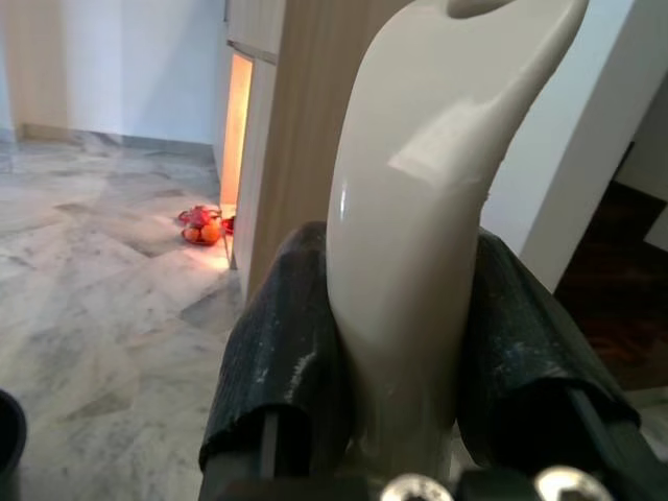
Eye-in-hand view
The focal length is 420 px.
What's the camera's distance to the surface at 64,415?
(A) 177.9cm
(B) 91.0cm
B

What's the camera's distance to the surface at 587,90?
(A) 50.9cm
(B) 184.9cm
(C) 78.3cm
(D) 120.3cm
C

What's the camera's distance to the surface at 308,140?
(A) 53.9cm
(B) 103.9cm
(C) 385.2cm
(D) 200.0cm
B

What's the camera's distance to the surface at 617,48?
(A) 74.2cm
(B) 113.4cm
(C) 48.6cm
A

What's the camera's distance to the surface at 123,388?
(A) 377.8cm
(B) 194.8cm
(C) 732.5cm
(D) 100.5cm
D

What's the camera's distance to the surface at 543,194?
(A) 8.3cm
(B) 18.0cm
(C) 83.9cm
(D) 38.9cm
C

